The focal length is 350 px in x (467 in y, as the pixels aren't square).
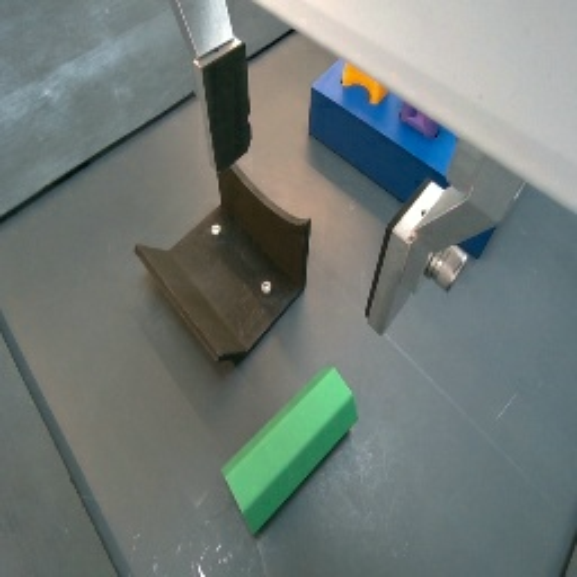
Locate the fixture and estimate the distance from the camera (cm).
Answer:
[231,278], 34.1 cm

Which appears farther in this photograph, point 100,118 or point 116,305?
point 100,118

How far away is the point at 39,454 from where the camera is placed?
259mm

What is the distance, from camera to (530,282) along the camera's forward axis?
35.0 centimetres

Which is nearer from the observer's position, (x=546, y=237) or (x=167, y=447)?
(x=167, y=447)

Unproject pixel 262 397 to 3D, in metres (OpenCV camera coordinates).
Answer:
(-0.017, 0.069, 0.297)

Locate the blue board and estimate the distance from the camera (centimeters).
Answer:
(361,143), 39.4 centimeters

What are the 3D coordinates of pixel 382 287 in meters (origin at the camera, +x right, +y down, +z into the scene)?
(0.034, 0.000, 0.121)

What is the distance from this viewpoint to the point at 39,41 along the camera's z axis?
38.6cm

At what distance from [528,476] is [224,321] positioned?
0.867ft

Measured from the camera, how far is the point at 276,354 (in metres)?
0.314

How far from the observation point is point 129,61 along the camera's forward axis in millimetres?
430

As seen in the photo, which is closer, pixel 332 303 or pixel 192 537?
pixel 192 537

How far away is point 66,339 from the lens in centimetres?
31.9

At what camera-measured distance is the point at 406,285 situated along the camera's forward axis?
4.55 inches

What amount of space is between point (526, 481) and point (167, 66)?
0.505 m

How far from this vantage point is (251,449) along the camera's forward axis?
245 mm

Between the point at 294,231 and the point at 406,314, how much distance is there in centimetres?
12.6

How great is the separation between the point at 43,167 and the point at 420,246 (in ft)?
1.415
